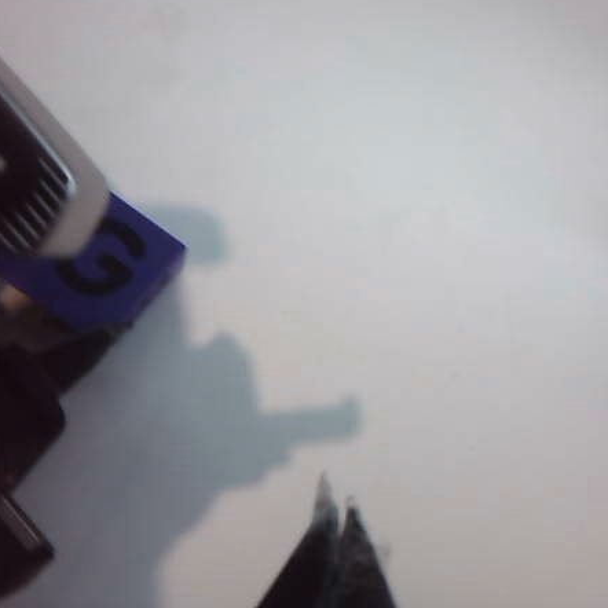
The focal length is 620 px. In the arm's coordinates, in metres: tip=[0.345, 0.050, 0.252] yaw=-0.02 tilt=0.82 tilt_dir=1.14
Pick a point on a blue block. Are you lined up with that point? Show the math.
Blue block: pixel (103, 288)
Going straight down, the gripper lands at: (198, 430)
Offset right in the image ≈ -0.045 m
Offset up in the image ≈ 0.057 m
Image right, in the arm's axes = (cos(yaw), sin(yaw)) = (cos(-0.02), sin(-0.02)) = (1.000, -0.020)
Image up, in the arm's axes = (-sin(yaw), cos(yaw)) = (0.020, 1.000)
Move = offset right * image right + offset up * image up = -0.045 * (1.000, -0.020) + 0.057 * (0.020, 1.000) = (-0.044, 0.058) m
Target = tip + move = (0.345, 0.050) + (-0.044, 0.058) = (0.301, 0.108) m
Length of the move = sqrt((-0.044)^2 + 0.058^2) = 0.073 m
Lined up (within 0.02 m)? 0.073 >= 0.02, so no
